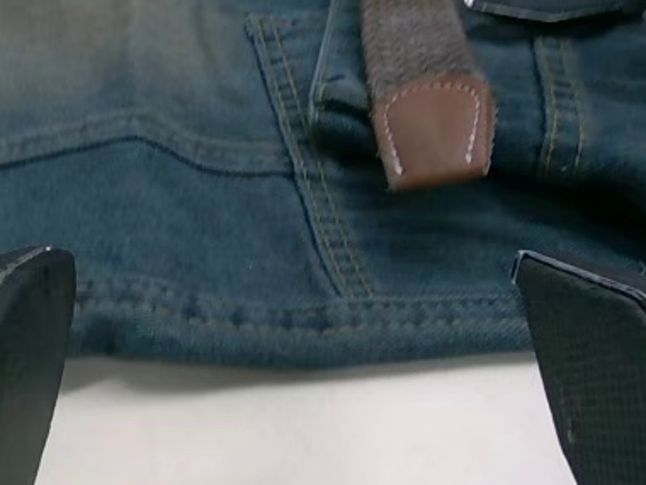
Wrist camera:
Prompt: Between point (269,116) and point (582,273), which is nearer the lens?
Response: Point (582,273).

Prompt: Of the two, point (124,39) and point (225,361), which one is farther back?
Response: Point (124,39).

Prompt: distance from point (640,341) to point (269,116)? No need to be exact.
Response: Approx. 15 centimetres.

Prompt: How much farther away does point (211,319) sit than point (640,341)? No need to be exact.
Response: Approx. 9 centimetres.

Prompt: How far is point (29,393) from where the picture was taken? No need to be exact.
Response: Approx. 7 centimetres.

Prompt: Q: distance between point (582,273) and point (124,39)? No need to be exact.
Response: Approx. 18 centimetres.

